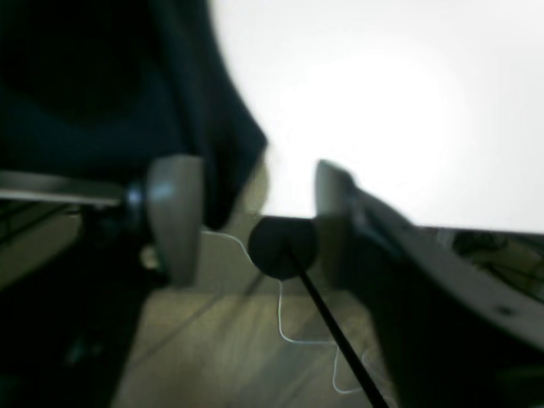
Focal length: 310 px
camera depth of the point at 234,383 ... 41.1 inches
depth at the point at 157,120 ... 4.7 inches
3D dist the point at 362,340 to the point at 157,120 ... 43.5 inches
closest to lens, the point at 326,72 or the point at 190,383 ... The point at 326,72
